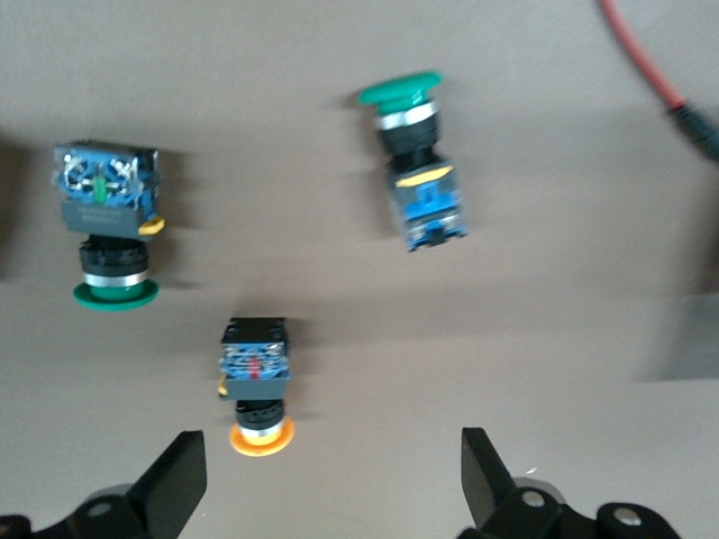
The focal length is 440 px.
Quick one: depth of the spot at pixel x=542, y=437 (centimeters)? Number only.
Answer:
32.6
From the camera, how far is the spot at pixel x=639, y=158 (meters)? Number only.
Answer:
0.240
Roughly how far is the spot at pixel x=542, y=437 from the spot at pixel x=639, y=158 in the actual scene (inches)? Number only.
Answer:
8.1
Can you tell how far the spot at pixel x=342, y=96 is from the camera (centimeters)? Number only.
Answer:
21.3
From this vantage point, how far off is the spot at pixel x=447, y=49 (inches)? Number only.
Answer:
8.2
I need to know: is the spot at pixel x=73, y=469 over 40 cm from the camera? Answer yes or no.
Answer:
No
